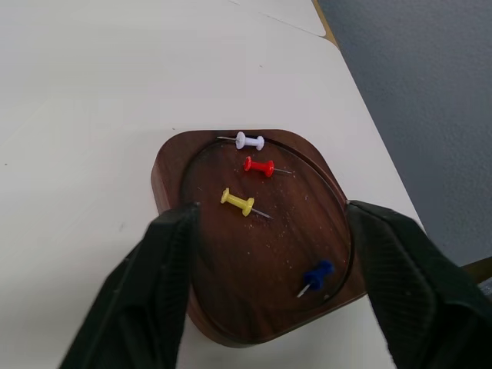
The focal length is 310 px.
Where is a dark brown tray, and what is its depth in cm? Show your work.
Location: (254, 231)
Edge pixels: (230, 130), (289, 331)
Size in pixels = √((289 − 230)² + (331 − 130)²) = 209 px
Real size ≈ 10.5 cm
Depth = focal length × real size / size in pixels = 310 × 10.5 / 209 = 15.6 cm
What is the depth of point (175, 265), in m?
0.071
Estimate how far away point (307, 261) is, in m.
0.152
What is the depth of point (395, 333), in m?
0.072
